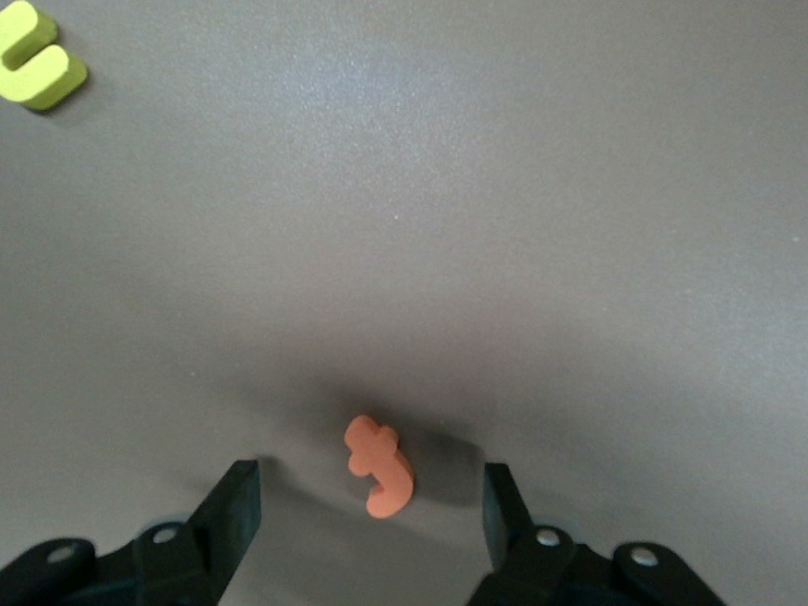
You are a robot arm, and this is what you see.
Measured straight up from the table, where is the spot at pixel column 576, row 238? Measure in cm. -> 0
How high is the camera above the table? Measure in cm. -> 15
